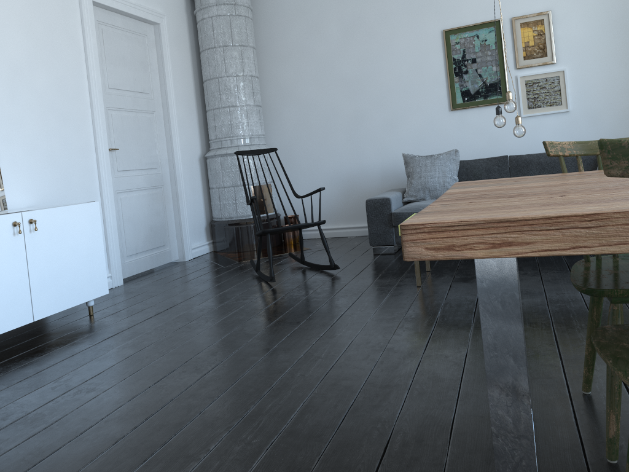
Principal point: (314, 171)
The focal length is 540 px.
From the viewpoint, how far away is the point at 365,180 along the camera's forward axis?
5.79 m

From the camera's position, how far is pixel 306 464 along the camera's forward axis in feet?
4.94

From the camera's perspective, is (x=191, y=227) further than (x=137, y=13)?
Yes

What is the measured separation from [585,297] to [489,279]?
6.69ft

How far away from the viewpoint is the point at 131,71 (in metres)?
4.95

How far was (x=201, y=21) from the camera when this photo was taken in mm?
5698

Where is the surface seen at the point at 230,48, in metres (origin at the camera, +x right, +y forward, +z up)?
(-0.87, 5.61, 1.28)

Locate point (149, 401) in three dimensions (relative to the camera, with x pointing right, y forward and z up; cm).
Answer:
(-63, 205, -87)

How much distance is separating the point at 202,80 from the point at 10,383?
4.10 metres

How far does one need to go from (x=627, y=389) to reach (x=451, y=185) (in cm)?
309

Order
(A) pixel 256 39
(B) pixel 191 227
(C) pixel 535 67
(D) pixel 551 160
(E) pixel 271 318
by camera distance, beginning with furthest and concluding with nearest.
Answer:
1. (A) pixel 256 39
2. (B) pixel 191 227
3. (C) pixel 535 67
4. (D) pixel 551 160
5. (E) pixel 271 318

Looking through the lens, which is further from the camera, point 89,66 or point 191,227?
point 191,227

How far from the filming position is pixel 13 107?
3668 millimetres

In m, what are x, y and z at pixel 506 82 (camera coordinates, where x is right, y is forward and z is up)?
(1.86, 5.25, 0.86)

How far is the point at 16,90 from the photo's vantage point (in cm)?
371

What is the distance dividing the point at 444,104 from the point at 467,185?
395cm

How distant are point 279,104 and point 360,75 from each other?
0.98 metres

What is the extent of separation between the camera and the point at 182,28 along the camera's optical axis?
5.73 meters

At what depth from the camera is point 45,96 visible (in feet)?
12.9

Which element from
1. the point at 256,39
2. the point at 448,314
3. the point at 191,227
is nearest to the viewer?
the point at 448,314

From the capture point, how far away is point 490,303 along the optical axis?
3.61 feet

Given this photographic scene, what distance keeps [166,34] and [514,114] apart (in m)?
3.52

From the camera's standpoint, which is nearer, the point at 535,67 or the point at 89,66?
the point at 89,66
